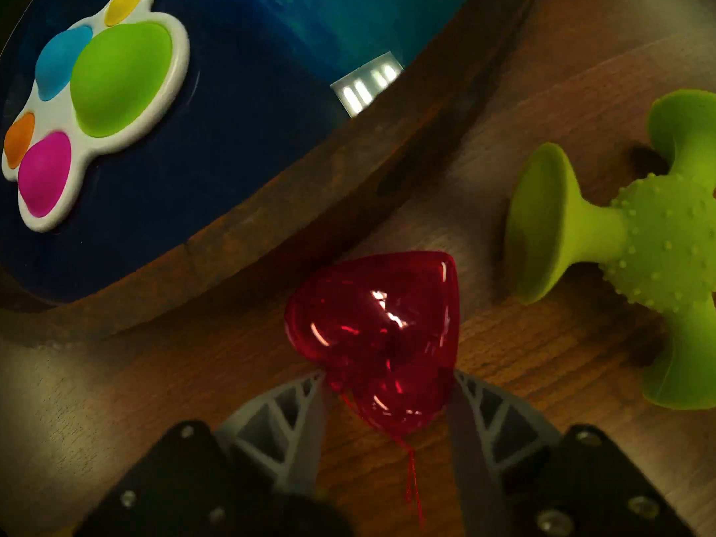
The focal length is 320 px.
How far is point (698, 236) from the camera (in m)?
0.09
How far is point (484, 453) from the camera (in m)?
0.07
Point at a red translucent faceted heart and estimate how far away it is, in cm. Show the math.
Position in the image: (376, 320)
Endpoints: (367, 257), (382, 431)
Apparent size = sqrt((382 - 367)^2 + (431 - 257)^2) = 175 px
Actual size: about 6.3 cm
Depth = focal length * actual size / apparent size = 320 * 6.3 / 175 = 11.5 cm
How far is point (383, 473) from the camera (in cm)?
12.9
